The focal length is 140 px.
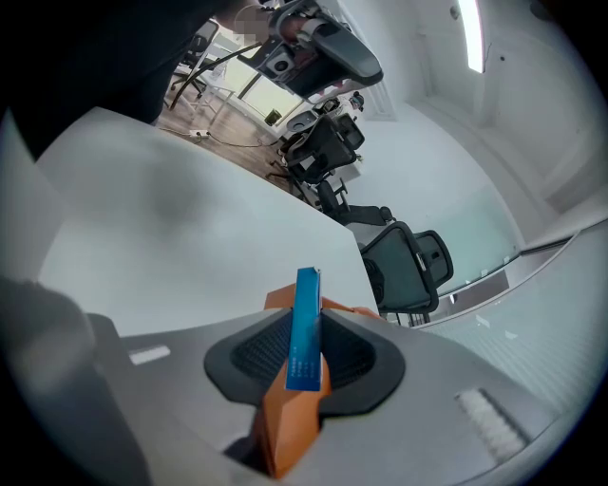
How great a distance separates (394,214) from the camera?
180.4cm

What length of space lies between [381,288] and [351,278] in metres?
0.510

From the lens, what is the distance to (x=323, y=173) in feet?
5.054

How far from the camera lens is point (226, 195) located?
22.0cm

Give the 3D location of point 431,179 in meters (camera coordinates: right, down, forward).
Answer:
(1.743, -0.842, 1.503)

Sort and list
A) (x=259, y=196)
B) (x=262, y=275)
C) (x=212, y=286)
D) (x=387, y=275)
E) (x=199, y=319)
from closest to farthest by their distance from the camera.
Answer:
(x=199, y=319) < (x=212, y=286) < (x=262, y=275) < (x=259, y=196) < (x=387, y=275)

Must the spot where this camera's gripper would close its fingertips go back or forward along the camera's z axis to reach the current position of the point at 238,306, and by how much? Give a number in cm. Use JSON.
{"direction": "forward", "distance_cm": 6.1}

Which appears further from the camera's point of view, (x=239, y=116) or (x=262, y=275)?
(x=239, y=116)

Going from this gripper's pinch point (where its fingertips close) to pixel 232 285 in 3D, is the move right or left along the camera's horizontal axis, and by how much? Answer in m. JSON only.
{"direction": "left", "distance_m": 0.091}

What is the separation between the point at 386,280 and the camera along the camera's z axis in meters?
0.786

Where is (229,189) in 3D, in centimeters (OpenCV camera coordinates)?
(-13.6, -9.1, 22.8)

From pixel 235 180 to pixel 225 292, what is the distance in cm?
20.1

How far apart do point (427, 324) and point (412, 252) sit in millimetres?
523

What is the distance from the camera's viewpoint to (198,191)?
181 mm

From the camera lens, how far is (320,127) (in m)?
1.139

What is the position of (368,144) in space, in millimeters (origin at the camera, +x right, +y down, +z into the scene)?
(1182, -1826, 2286)

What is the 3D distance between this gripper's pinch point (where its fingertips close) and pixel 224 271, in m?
0.122

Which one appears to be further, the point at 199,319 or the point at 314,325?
the point at 199,319

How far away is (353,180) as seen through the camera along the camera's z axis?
2.338 m

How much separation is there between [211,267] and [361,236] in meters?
2.085

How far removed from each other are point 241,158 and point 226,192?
1684 millimetres

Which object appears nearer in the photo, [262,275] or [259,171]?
[262,275]

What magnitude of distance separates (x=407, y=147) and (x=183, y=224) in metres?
2.867

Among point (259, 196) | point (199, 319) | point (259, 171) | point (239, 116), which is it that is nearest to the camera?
point (199, 319)

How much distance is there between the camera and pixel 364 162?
2.270 metres

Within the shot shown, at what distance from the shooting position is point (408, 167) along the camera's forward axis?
174.3 cm

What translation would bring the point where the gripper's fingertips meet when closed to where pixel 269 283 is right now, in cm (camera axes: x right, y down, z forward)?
(-5.2, 1.6, 11.3)
